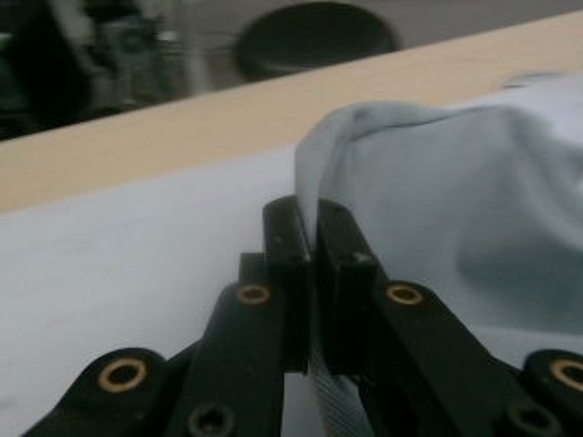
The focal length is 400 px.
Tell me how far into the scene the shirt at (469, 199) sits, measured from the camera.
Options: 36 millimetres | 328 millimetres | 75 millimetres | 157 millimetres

157 millimetres

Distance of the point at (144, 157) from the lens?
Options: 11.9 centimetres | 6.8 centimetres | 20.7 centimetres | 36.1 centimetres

20.7 centimetres

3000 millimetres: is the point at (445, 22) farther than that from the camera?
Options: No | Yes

No

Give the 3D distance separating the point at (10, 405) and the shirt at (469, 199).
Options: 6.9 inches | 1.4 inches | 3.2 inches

6.9 inches

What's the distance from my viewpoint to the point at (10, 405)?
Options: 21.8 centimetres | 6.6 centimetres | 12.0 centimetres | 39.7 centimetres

12.0 centimetres

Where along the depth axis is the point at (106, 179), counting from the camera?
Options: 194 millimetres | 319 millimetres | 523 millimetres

194 millimetres

